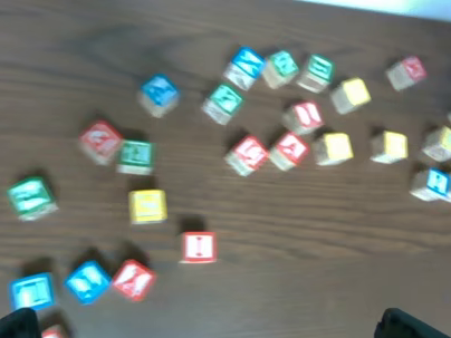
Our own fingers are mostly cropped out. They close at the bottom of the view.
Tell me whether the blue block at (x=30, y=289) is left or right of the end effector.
left
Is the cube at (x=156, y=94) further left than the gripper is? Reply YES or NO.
YES
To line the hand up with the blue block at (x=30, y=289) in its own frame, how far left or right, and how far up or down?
left: 6.2 inches; down: 5.6 inches
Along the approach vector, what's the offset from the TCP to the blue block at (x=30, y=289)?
approx. 7.3 inches
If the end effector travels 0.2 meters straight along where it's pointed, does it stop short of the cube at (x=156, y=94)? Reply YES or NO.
YES
